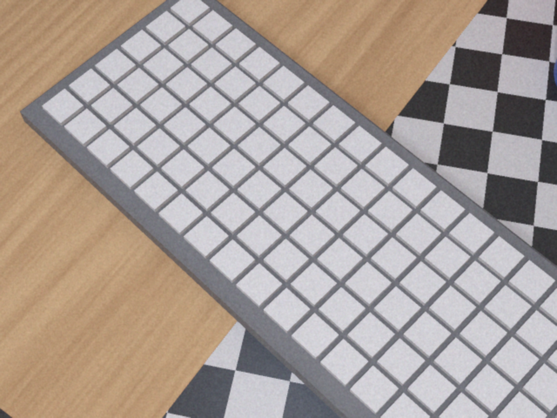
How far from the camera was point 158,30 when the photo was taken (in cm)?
54.6

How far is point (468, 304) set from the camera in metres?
0.465

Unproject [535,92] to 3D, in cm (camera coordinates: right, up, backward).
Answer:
(14.6, 6.6, -54.4)

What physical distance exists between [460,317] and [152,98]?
20.3 cm

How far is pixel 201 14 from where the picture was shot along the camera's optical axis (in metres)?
0.552

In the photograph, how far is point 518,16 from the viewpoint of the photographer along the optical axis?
57.0 cm

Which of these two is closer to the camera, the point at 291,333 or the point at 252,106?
the point at 291,333

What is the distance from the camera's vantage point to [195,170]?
50.2 cm

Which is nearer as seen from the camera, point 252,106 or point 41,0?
point 252,106

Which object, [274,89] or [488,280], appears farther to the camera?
[274,89]

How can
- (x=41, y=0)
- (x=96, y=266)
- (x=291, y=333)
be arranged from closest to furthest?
(x=291, y=333) → (x=96, y=266) → (x=41, y=0)

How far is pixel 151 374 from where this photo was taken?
0.468m

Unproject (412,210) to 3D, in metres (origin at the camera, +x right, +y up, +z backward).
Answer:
(0.069, -0.001, -0.493)

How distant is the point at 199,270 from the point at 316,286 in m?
0.059

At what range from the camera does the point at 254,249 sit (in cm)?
48.0

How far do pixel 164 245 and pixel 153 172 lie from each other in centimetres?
4.2

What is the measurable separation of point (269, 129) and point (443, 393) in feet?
0.550

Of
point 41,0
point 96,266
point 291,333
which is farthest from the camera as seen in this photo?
point 41,0

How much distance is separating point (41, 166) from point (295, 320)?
0.170 meters

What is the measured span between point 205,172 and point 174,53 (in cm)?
8.3

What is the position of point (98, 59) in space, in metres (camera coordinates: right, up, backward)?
(-0.102, 0.084, -0.540)

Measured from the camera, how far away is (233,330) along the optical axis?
478 millimetres

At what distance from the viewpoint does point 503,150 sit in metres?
0.526
